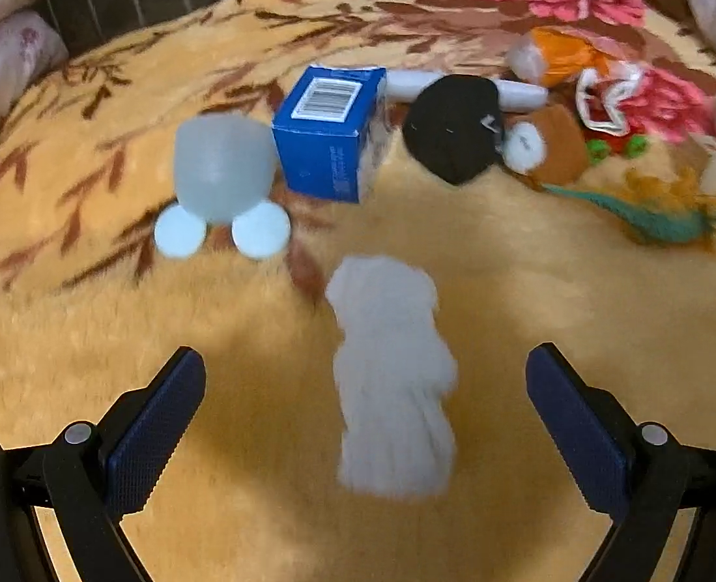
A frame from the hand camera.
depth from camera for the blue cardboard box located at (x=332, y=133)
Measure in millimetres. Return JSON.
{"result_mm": 187}

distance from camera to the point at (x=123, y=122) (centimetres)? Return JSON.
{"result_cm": 29}

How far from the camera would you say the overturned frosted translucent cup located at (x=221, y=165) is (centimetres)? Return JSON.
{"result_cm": 19}

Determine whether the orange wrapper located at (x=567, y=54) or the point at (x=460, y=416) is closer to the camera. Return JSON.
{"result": "point at (x=460, y=416)"}

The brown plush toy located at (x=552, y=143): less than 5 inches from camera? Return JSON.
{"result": false}

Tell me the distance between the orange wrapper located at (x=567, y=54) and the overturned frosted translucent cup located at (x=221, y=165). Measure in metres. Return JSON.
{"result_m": 0.24}

